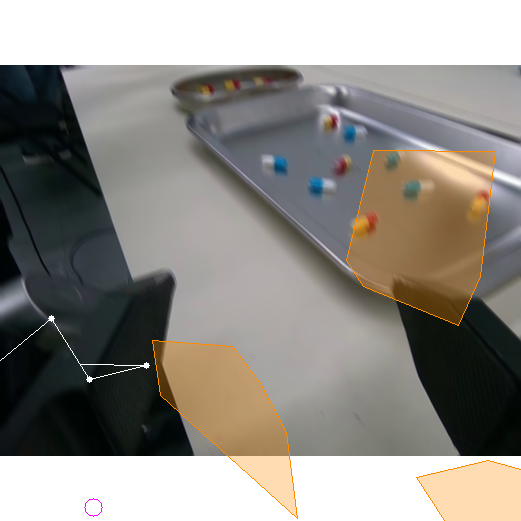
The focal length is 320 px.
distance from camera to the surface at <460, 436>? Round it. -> 7 centimetres
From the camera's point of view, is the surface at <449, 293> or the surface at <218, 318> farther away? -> The surface at <218, 318>
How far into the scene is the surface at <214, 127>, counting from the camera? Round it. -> 33 centimetres
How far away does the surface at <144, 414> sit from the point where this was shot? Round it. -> 7 centimetres
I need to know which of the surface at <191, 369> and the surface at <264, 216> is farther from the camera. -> The surface at <264, 216>
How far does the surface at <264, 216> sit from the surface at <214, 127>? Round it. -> 15 centimetres
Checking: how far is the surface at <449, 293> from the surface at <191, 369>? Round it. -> 12 centimetres
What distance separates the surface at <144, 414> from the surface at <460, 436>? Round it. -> 7 centimetres
